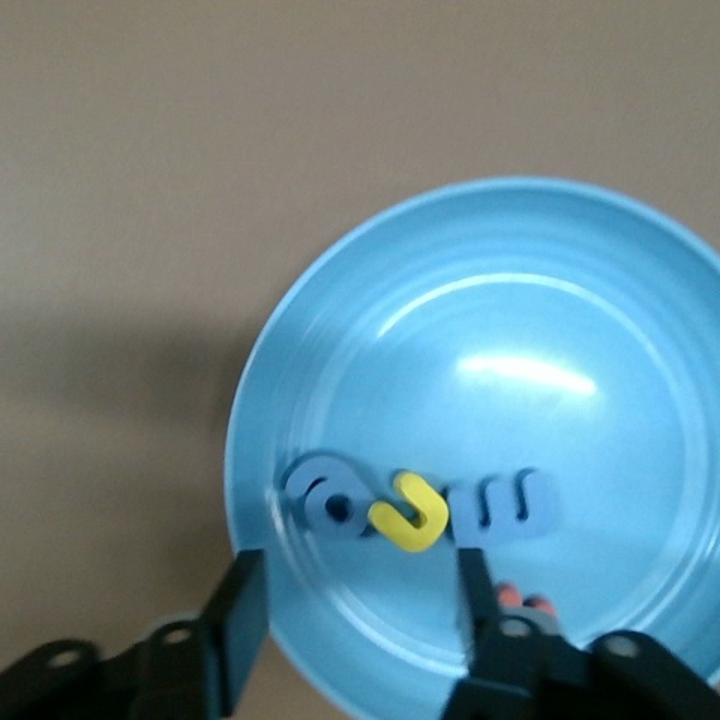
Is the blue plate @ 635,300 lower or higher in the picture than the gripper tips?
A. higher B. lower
A

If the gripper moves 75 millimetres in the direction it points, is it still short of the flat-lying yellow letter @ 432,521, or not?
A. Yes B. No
B

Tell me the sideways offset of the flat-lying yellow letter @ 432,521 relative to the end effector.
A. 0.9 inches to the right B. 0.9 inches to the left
A

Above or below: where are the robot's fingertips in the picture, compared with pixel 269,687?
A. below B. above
B

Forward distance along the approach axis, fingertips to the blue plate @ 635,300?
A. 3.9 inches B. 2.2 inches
B

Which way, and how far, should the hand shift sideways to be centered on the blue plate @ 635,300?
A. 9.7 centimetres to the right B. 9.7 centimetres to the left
A

